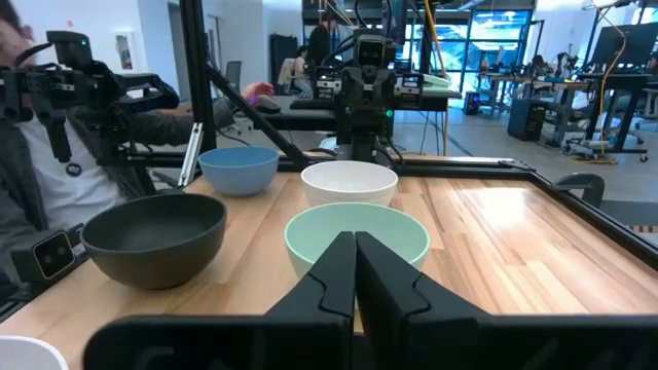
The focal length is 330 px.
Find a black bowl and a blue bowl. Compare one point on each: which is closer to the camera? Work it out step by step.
Black bowl: pixel (151, 239), depth: about 43.8 cm
Blue bowl: pixel (236, 181), depth: about 58.3 cm
Compare the depths: 43.8 < 58.3
Closer: black bowl
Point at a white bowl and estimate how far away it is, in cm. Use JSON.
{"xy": [341, 181], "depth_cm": 57.8}
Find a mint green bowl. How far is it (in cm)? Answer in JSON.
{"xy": [314, 227], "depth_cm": 39.5}
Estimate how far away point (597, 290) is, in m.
0.378
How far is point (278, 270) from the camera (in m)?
0.404
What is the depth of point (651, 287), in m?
0.384
